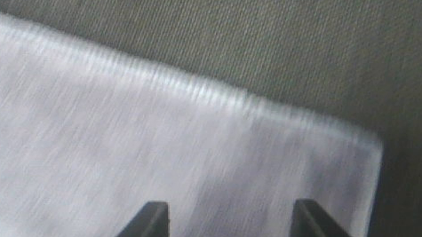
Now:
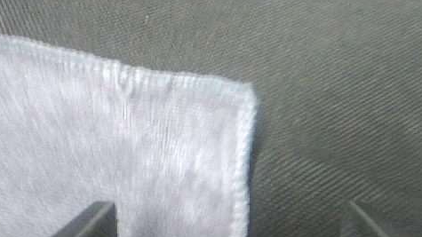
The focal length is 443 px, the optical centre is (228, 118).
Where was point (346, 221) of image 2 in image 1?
on the gripper
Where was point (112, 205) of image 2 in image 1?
on the gripper
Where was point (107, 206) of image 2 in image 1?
on the gripper
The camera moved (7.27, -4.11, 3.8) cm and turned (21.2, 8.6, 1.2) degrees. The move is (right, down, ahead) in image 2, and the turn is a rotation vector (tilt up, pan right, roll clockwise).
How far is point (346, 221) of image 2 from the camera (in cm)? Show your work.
Match in image 1: it moves with the camera, so can't triangulate
Depth: about 11.6 cm
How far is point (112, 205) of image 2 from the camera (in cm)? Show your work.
Match in image 1: it moves with the camera, so can't triangulate
Depth: about 11.3 cm
